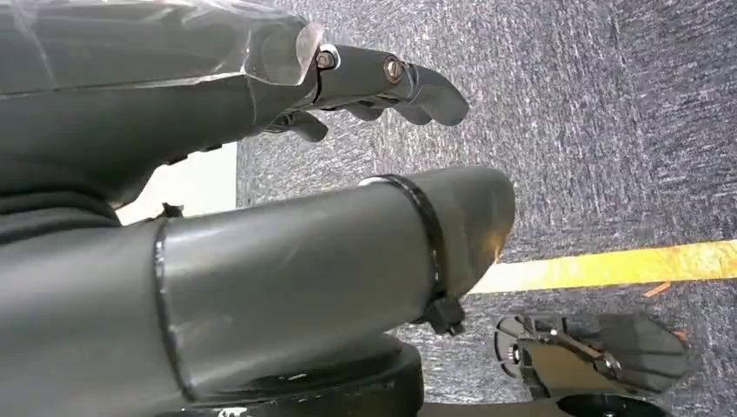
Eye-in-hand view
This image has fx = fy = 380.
In the real scene, the point at (679, 328) and the point at (273, 149) are separated by 39.5 inches, point to point.
The range from the camera to the point at (441, 143) is 29.4 inches.
The real-world distance between the point at (665, 267) and the point at (569, 77) is approximately 12.4 inches.
